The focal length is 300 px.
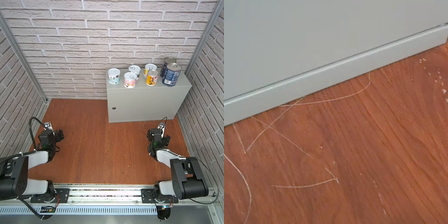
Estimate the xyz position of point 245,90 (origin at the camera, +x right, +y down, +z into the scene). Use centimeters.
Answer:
(-6.3, -1.3, 23.3)

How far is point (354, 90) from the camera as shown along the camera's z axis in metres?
0.26

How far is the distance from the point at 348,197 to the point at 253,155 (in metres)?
0.08

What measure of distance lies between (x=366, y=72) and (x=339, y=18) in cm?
6.4

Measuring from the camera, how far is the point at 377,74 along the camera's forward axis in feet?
0.90

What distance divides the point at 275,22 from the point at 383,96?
0.10 metres

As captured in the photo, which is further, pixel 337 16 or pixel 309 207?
pixel 337 16

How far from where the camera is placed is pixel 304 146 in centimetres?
23.0

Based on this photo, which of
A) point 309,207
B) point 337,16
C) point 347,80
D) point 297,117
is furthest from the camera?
point 347,80

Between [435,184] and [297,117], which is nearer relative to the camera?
[435,184]

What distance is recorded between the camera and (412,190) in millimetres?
202

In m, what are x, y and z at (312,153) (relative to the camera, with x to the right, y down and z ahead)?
(-0.016, 0.029, 0.226)

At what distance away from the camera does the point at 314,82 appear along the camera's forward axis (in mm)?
254

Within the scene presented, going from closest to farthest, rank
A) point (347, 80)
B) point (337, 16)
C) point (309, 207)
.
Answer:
point (309, 207), point (337, 16), point (347, 80)

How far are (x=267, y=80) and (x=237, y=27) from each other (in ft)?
0.15

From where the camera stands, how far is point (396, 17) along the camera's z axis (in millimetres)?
248

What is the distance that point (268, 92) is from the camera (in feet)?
0.79

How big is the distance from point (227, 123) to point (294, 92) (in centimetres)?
5.4

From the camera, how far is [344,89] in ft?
0.86

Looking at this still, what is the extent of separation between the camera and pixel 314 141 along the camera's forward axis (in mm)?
232

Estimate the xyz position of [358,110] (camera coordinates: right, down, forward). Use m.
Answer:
(0.020, -0.001, 0.249)

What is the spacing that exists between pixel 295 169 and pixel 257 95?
2.40 inches
